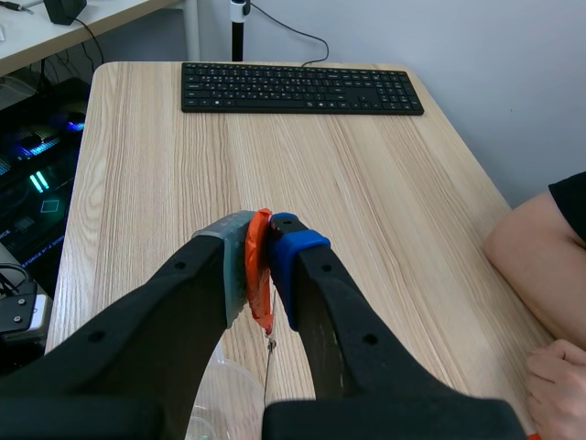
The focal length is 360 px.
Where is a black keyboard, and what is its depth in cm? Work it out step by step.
Location: (212, 87)
Opposite edges: (181, 87), (414, 90)
Size in the image = √((414 - 181)² + (90 - 87)²) = 233 px
Physical size ≈ 40.6 cm
Depth = focal length · physical size / size in the image = 360 · 40.6 / 233 = 62.7 cm
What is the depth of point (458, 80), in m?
0.68
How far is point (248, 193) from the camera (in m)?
0.47
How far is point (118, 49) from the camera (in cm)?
93.1
